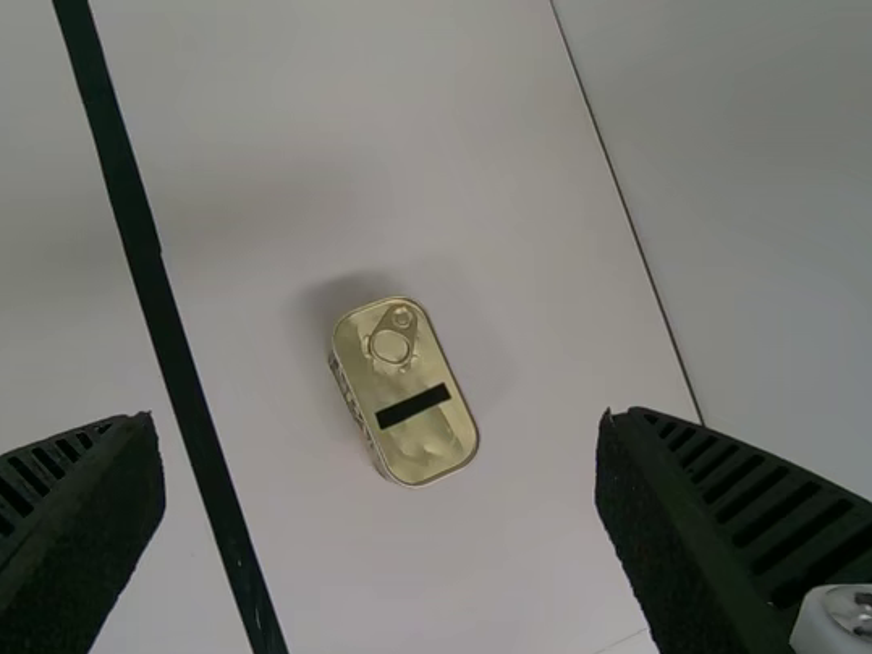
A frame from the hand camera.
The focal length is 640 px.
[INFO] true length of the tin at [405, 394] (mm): 101
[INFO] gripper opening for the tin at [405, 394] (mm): 59
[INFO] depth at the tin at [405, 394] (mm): 341
